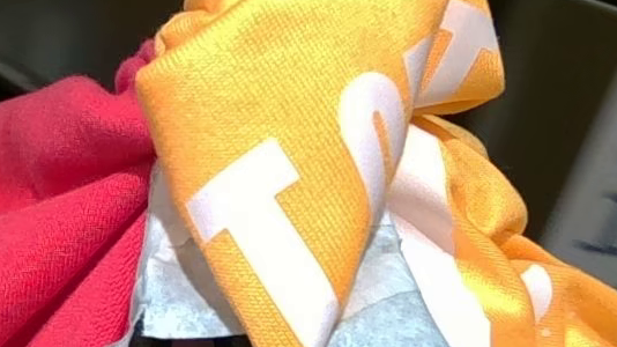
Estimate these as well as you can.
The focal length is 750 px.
From the lens, the spot at pixel (575, 94) is about 33.1 centimeters away.
The spot at pixel (555, 90) has a depth from the camera of 33.3 centimeters.
From the lens, the spot at pixel (615, 150) is about 34.4 centimeters away.
The camera depth at the spot at pixel (581, 7) is 31.1 centimeters.
